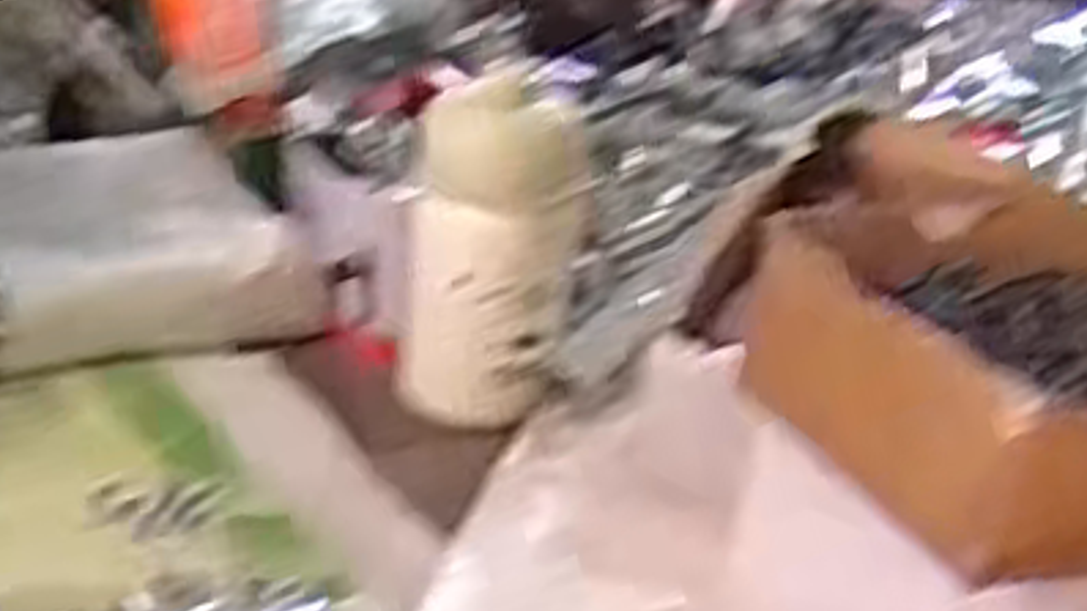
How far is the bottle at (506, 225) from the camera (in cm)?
79.0
